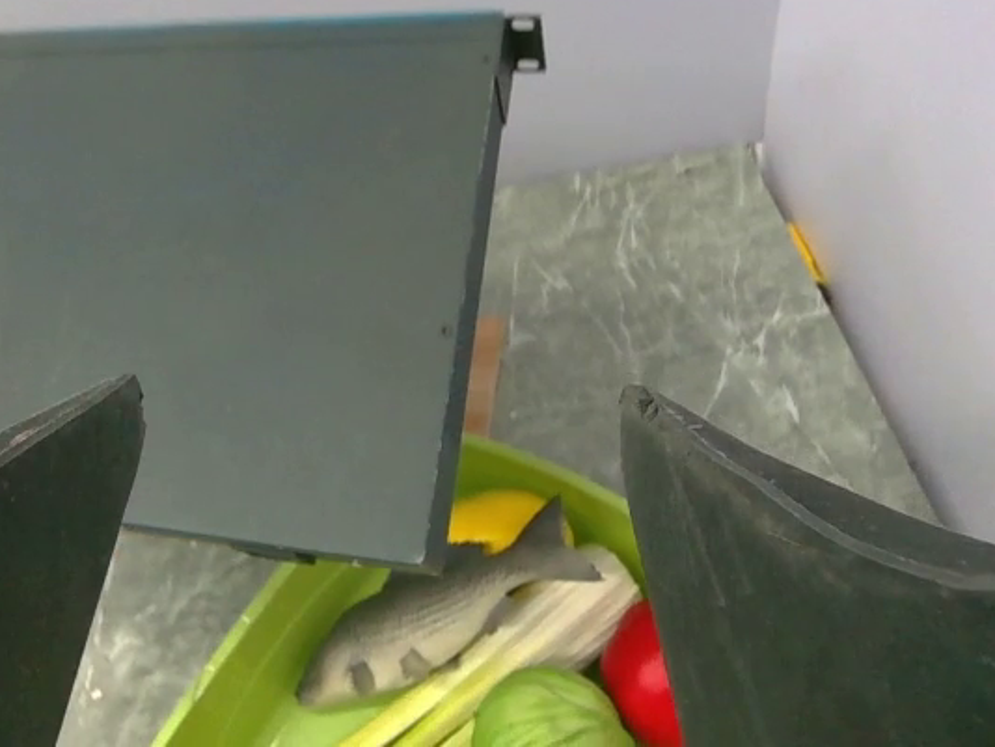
Is the lime-green tray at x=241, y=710 located on the left relative to the gripper in this image?
=> yep
tcp to the grey fish along the approach axis, how far
Report lengths in centimetres.
=> Approx. 8.1 centimeters.
How far laterally do the gripper fingers have to travel to be aligned with the grey fish? Report lengths in centimetres.
=> 0.8 centimeters to the right, roughly.
fingertips to the lime-green tray, forward component along the gripper's pointing direction only? Report lengths in centimetres.
=> The lime-green tray: 4.1 centimeters.
